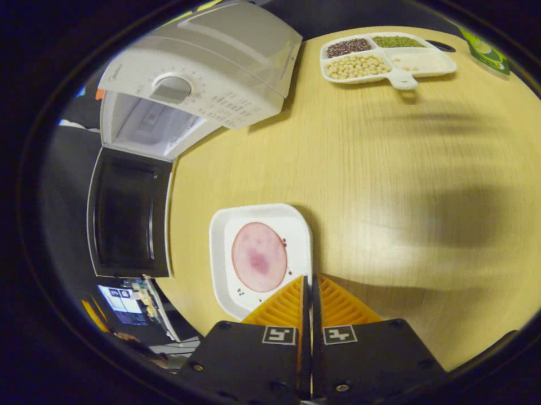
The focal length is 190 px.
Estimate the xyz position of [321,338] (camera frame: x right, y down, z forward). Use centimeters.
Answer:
(1.9, 7.1, 5.7)

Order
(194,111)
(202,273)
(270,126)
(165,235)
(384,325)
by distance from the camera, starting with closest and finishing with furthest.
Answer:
(384,325) < (194,111) < (270,126) < (202,273) < (165,235)

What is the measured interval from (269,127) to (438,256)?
237mm

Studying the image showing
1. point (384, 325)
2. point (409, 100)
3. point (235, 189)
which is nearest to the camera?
point (384, 325)

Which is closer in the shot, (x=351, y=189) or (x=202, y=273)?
(x=351, y=189)

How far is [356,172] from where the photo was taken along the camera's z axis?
0.133 meters

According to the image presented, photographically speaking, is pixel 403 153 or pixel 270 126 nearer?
pixel 403 153

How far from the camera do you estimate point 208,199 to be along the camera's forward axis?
29.0 centimetres

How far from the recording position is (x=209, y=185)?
29.2cm

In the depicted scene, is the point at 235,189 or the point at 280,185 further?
the point at 235,189

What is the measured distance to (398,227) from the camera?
4.13 inches

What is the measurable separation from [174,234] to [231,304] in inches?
11.29

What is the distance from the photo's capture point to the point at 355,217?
0.129 m

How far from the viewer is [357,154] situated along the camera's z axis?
0.438 ft

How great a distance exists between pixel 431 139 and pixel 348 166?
7.8 cm

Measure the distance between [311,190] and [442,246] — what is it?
12.4 centimetres

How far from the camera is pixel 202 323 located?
12.48 inches

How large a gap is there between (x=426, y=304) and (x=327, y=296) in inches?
3.25

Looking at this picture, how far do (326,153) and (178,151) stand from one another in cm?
38.1

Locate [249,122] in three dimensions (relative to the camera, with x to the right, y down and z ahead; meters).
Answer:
(-0.030, -0.111, 0.201)

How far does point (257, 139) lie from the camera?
22.4cm

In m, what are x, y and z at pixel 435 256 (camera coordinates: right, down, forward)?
(0.114, 0.044, 0.081)

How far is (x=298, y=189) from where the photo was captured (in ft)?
0.559
